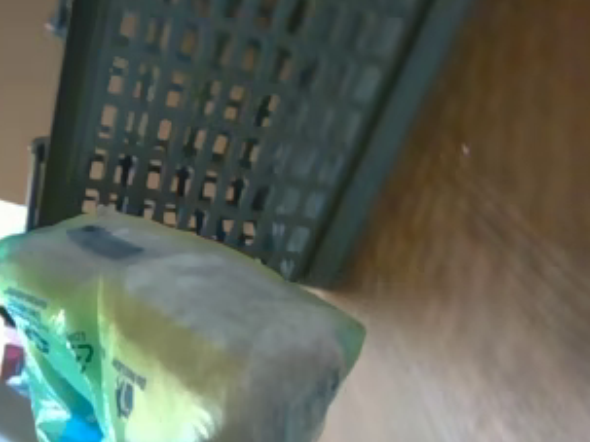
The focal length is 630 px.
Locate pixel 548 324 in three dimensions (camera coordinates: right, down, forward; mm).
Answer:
(125, 52, 343)

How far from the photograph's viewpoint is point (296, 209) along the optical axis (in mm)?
542

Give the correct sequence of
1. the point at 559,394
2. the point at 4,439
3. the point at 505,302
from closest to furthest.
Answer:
the point at 559,394 → the point at 505,302 → the point at 4,439

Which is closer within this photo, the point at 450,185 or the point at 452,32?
the point at 450,185

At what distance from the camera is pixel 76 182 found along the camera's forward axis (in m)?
0.473

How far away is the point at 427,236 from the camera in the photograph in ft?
1.540

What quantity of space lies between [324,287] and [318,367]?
51.7 cm

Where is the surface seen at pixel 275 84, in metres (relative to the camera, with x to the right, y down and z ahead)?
(-0.017, -0.103, 0.486)

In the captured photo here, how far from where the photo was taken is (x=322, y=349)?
0.271 ft

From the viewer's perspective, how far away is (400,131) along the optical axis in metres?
0.537

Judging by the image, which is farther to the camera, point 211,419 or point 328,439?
point 328,439

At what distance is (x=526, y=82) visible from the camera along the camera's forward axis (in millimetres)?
409

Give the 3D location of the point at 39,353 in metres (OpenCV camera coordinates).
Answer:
(-0.041, 0.021, 0.096)

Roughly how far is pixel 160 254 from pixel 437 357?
0.354 m

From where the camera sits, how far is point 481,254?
408mm

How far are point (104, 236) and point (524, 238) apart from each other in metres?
0.317

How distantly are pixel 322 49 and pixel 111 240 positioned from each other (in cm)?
40.8

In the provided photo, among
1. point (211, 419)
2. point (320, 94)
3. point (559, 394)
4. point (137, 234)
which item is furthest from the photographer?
point (320, 94)

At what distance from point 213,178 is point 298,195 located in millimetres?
75

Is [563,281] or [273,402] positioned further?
[563,281]

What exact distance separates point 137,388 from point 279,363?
0.017 meters

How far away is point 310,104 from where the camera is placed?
0.503 metres

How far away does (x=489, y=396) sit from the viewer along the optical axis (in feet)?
1.206
